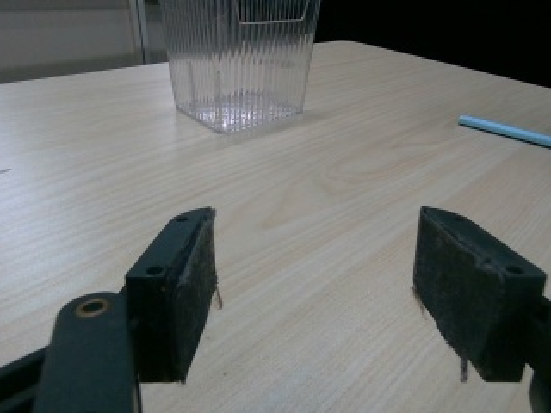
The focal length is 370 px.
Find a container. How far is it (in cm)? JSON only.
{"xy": [240, 59], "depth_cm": 27.9}
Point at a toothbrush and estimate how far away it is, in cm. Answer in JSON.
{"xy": [541, 136], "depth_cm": 33.5}
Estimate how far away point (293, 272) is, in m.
0.173
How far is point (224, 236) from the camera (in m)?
0.191
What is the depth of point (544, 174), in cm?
28.8
